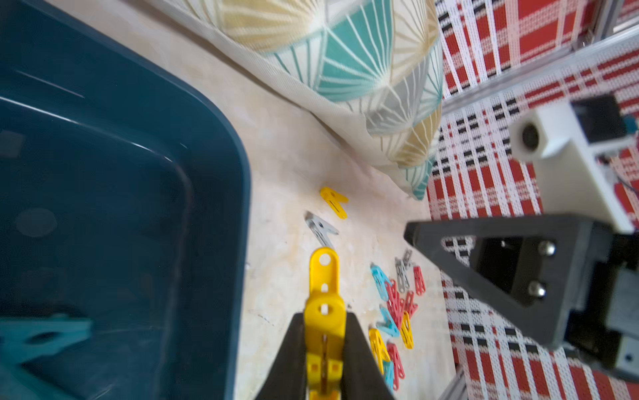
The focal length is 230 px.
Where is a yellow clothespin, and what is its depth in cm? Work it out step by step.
Location: (322, 346)
Opposite edges: (305, 323), (345, 323)
Span in the image = 345 - 305 = 40 px
Actual span ~ 1.3 cm
Distance from the camera = focal length * actual span / span in the image = 230 * 1.3 / 40 = 7.5 cm
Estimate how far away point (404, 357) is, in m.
0.386
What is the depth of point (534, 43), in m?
0.579
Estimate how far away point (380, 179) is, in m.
0.461
